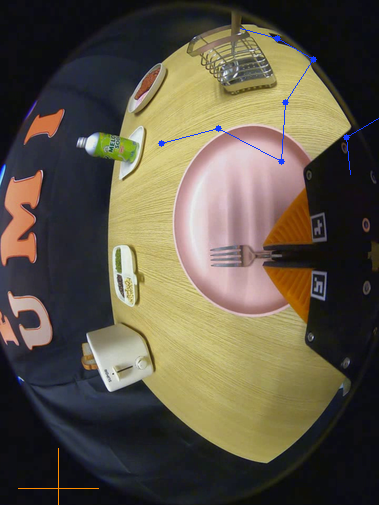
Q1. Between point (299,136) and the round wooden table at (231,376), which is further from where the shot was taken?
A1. round wooden table at (231,376)

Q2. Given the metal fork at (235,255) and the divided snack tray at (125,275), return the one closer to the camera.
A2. metal fork

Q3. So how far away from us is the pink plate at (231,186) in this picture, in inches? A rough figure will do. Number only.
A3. 7

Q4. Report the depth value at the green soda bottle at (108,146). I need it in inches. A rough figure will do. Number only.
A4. 12

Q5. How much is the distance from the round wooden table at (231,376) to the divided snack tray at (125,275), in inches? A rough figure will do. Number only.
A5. 14

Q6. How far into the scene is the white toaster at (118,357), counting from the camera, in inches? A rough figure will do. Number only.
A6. 12

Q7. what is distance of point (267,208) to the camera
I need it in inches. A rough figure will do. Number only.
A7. 6

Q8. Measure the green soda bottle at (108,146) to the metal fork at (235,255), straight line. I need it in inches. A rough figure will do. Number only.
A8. 15

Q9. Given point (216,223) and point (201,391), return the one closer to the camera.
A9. point (216,223)

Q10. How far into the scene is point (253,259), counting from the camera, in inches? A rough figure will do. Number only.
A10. 6

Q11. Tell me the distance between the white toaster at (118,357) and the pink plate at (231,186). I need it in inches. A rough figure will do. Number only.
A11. 16

